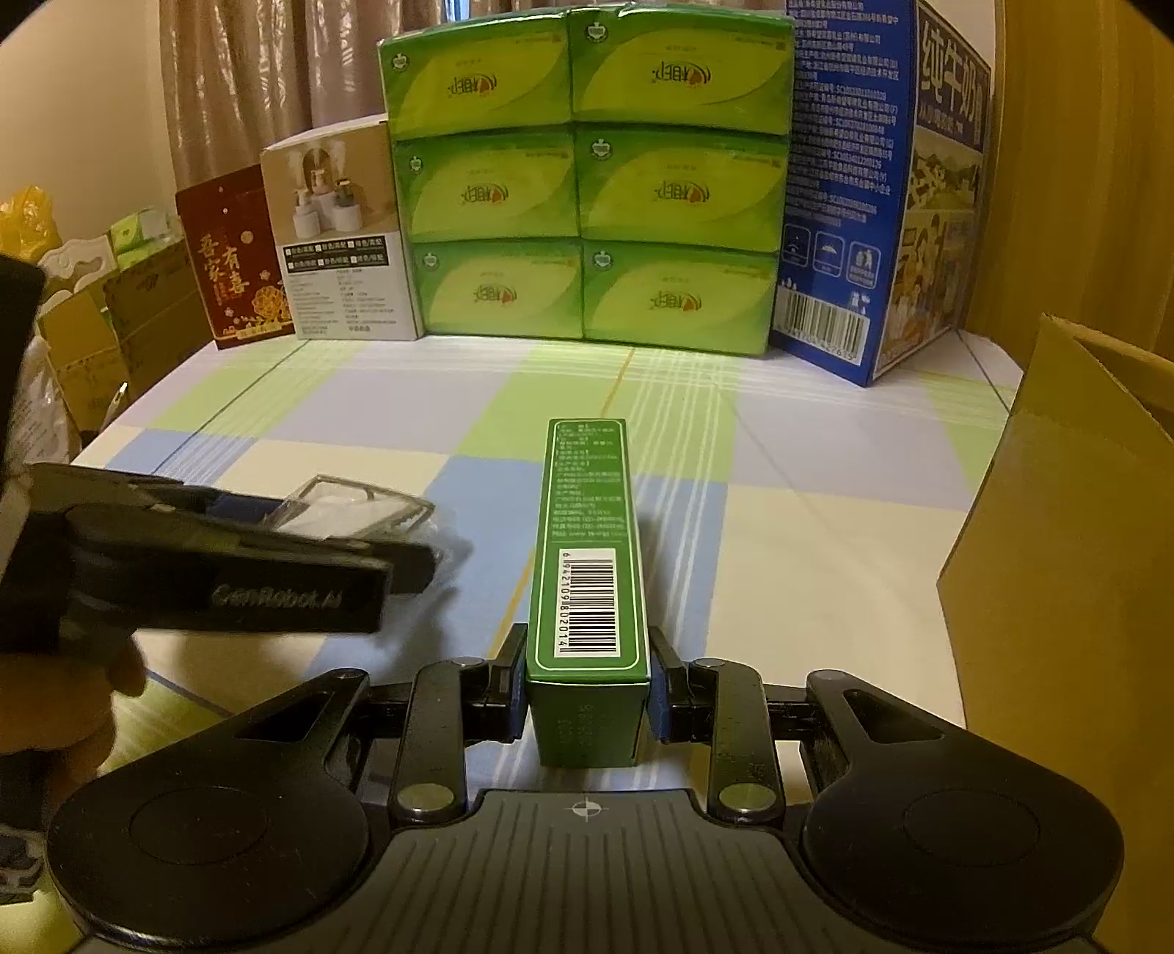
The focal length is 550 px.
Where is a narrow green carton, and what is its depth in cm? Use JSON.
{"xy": [588, 674], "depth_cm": 11.2}
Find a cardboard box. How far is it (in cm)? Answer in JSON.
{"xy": [890, 104], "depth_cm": 21.5}
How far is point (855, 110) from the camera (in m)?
0.233
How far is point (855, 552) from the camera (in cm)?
22.3
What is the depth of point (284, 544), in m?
0.117
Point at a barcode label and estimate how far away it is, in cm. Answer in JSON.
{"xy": [588, 604], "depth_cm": 12.6}
